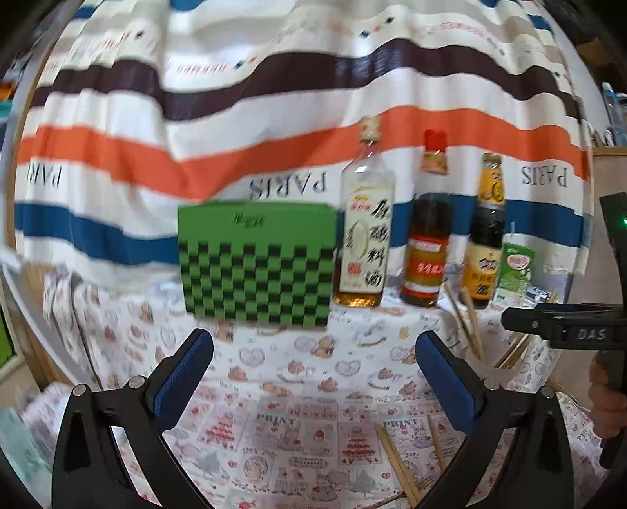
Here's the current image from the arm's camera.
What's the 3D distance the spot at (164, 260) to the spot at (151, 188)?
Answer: around 11.0 centimeters
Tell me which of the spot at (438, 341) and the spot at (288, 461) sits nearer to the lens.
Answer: the spot at (438, 341)
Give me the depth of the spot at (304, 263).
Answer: around 24.5 centimeters
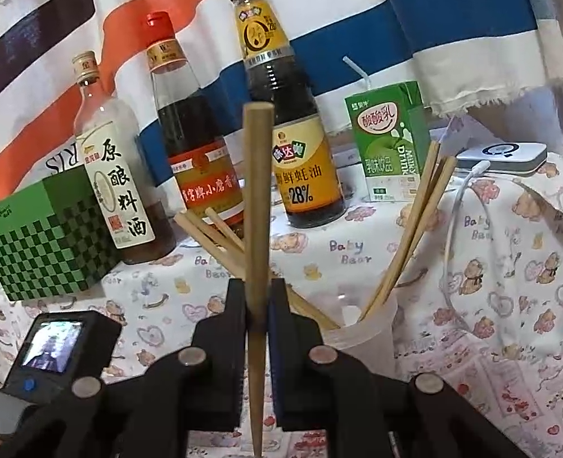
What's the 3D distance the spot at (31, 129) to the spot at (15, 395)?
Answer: around 36.8 centimeters
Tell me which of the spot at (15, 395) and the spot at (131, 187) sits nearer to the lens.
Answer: the spot at (15, 395)
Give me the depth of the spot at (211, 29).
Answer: around 30.1 centimeters
